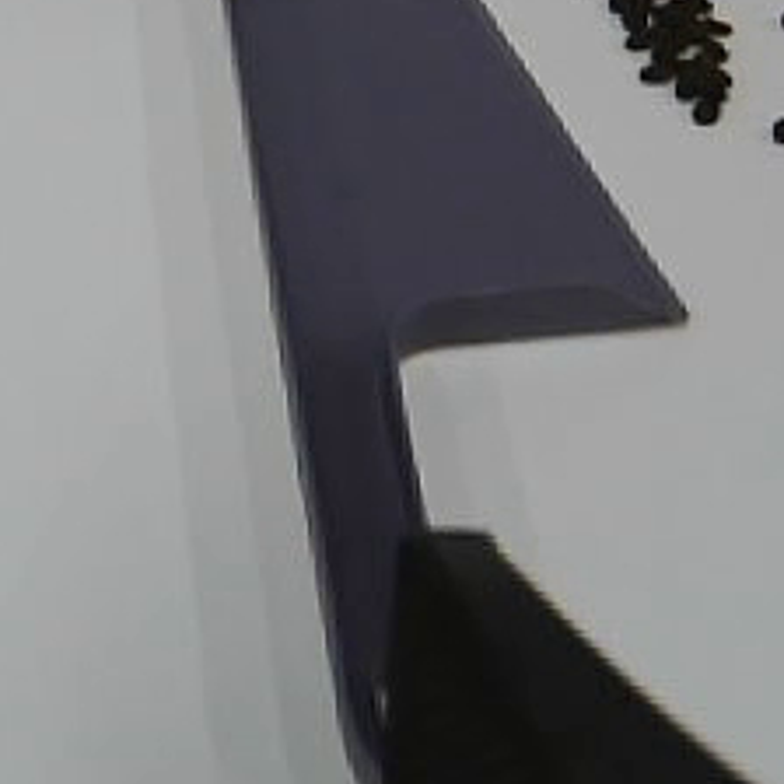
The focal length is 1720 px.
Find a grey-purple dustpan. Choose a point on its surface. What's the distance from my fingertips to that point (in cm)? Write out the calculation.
Where the fingertips would meet: pixel (139, 661), depth ≈ 12.1 cm
Grey-purple dustpan: pixel (411, 127), depth ≈ 42.2 cm
Forward = object depth − fingertip depth = 42.2 − 12.1 = 30.1 cm
Right of the fingertips ≈ 6.6 cm
Down from the fingertips ≈ -5.1 cm
Straight-line distance = √(forward² + right² + down²) = √(30.1² + 6.6² + (-5.1)²) = 31.2 cm
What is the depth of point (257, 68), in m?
0.438
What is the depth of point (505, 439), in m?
0.371
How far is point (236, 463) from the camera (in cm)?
37.5
